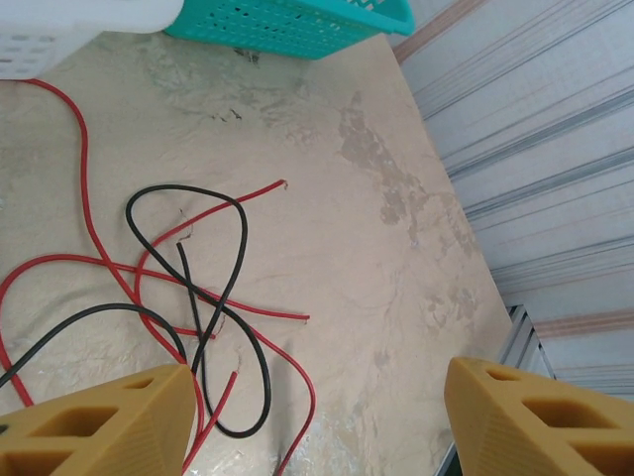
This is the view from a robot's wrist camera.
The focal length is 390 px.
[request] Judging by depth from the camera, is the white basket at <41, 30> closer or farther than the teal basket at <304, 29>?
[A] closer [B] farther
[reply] A
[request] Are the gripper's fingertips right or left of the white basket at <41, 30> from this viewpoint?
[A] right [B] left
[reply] A
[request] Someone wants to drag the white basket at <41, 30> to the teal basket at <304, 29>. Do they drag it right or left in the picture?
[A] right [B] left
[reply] A
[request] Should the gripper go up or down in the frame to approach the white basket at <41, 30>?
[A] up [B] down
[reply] A
